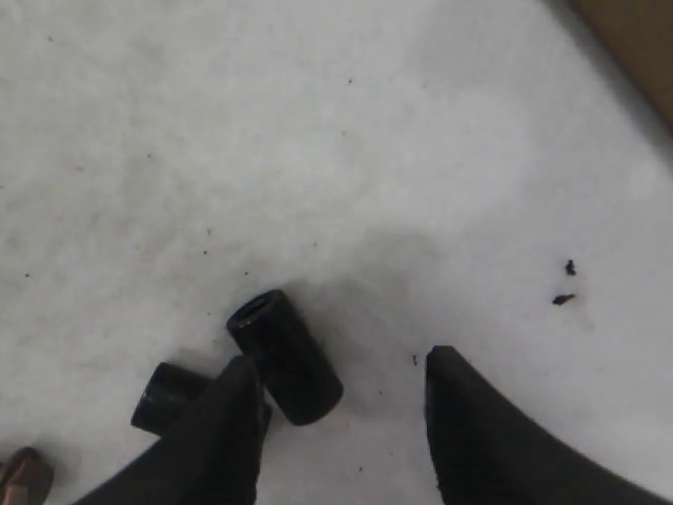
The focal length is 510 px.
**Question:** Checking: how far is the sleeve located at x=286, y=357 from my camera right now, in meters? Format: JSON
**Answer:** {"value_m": 0.135}

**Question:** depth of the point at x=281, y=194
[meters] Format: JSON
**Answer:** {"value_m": 0.139}

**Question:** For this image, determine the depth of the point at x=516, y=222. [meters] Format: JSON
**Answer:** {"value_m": 0.147}

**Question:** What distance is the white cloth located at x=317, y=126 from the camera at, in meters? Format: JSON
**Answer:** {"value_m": 0.136}

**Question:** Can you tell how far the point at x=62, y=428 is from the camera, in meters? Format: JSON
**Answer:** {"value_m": 0.150}

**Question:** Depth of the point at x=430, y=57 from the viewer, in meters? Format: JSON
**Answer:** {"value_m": 0.135}

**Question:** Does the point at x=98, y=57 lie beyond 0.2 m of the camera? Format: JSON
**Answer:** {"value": false}

